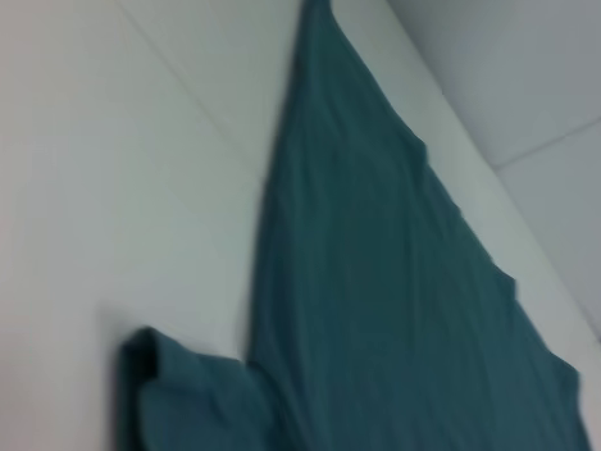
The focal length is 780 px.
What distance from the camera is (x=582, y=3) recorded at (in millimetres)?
926

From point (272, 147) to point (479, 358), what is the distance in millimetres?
276

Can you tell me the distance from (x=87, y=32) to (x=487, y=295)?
19.61 inches

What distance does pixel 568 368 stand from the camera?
841 millimetres

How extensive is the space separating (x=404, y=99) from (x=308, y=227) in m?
0.397

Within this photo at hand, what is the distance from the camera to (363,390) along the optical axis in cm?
40.2

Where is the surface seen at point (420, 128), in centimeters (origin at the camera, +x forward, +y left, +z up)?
(80.1, -12.3, 9.9)

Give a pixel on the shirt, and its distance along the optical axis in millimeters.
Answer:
(381, 314), 474 millimeters

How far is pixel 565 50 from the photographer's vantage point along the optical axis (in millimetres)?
963

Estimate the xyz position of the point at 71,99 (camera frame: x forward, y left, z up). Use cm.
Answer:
(29.2, 8.7, 4.8)

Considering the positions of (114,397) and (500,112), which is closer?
(114,397)

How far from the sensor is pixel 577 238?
3.723 ft

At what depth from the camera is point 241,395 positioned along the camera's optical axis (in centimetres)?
30.4

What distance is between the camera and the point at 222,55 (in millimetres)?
435

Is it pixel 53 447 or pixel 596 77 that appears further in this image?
pixel 596 77

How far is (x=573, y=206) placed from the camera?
3.612ft

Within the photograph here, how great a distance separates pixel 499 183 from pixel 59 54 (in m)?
0.844

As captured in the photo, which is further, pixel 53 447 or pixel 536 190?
pixel 536 190
